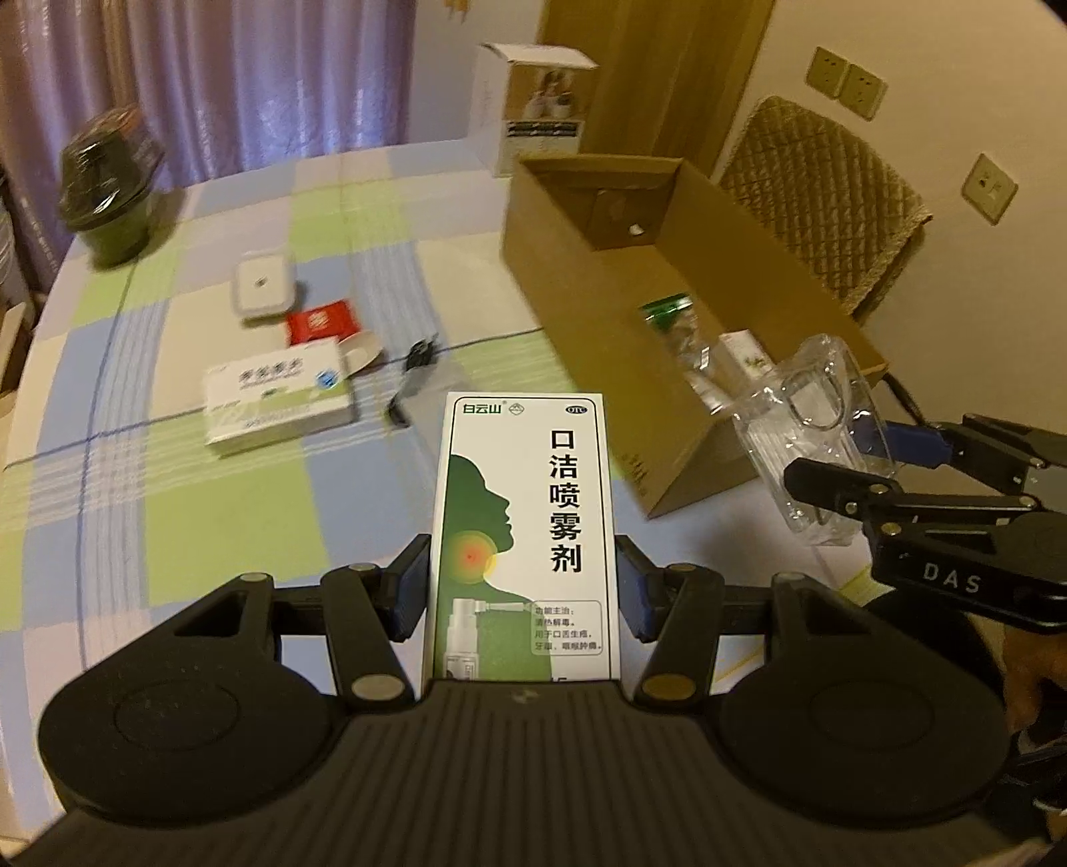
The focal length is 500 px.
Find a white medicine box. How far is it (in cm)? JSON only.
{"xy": [281, 401], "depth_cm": 35.4}
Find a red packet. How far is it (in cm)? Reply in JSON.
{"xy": [324, 322], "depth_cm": 41.8}
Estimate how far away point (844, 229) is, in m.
0.693
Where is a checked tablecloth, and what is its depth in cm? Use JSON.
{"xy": [201, 521], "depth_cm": 31.1}
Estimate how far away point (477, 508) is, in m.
0.147
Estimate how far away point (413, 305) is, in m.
0.472
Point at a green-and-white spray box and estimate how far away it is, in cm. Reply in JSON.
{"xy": [524, 527], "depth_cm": 14.4}
